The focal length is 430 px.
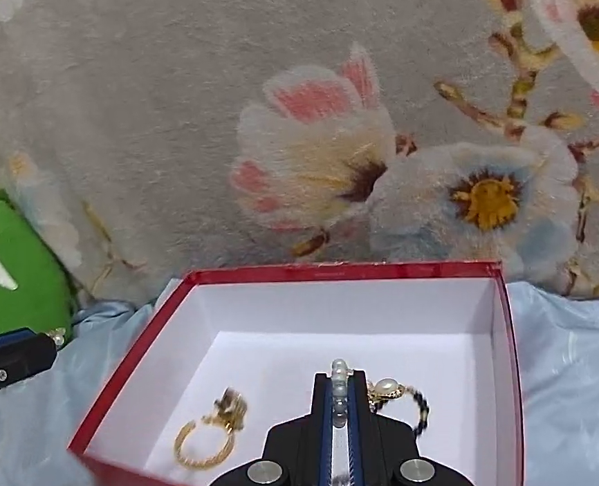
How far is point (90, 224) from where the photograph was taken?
0.542 meters

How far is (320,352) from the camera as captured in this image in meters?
0.438

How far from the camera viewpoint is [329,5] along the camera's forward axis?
0.314 meters

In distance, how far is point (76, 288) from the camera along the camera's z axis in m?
0.632

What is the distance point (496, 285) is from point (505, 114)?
0.502 feet

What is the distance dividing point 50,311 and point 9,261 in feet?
0.338

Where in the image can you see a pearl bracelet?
[339,371]

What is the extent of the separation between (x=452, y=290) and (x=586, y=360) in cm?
15.0

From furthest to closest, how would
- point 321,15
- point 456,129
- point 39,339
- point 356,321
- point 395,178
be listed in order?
point 356,321 > point 395,178 > point 456,129 > point 321,15 > point 39,339

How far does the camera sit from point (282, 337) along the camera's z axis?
18.65 inches

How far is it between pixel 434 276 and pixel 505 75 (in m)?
0.193

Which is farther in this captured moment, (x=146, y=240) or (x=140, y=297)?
(x=140, y=297)

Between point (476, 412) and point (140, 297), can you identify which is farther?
point (140, 297)

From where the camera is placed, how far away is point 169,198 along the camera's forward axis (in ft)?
1.611

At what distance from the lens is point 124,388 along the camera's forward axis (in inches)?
13.85

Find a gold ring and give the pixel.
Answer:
(204, 447)

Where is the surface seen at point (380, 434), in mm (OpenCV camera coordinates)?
(18, 43, 89)

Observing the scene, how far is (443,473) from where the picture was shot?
72mm

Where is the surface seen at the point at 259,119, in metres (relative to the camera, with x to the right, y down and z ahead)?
(-0.039, -0.119, 0.399)
